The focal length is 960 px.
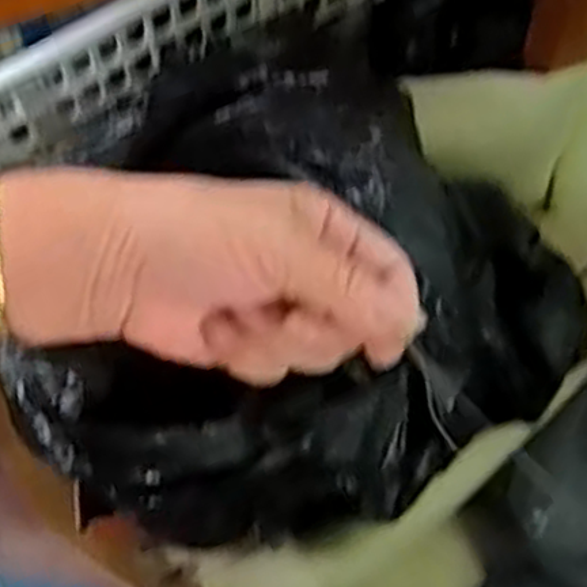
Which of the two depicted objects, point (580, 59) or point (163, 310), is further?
point (580, 59)

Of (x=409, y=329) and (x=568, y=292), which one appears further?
(x=568, y=292)

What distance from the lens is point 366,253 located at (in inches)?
14.60

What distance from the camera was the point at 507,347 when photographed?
761 millimetres

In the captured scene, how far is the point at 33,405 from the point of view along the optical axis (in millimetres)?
579

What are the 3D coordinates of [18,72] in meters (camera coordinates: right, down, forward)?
(-0.210, -0.168, 0.738)

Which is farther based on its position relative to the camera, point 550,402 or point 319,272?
point 550,402

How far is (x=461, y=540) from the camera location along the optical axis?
0.873 m

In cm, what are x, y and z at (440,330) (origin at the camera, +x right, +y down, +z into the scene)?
(10.2, 2.6, 66.4)

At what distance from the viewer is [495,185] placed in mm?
822

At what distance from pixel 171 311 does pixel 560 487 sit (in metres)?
0.547

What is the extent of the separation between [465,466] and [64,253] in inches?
20.48

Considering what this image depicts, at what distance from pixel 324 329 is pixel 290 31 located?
446 mm

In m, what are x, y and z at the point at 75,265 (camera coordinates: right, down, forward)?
(-0.078, -0.010, 0.347)

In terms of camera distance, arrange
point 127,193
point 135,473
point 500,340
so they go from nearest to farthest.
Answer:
point 127,193, point 135,473, point 500,340

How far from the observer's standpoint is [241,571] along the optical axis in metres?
0.794

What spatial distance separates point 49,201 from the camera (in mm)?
346

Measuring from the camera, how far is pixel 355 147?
632mm

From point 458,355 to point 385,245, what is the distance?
0.317 metres

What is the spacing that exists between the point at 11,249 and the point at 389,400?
37.7 cm

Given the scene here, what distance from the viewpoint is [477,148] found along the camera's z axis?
829mm

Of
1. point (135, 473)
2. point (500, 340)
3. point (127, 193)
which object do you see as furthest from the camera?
point (500, 340)

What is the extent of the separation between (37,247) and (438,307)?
35.4 cm
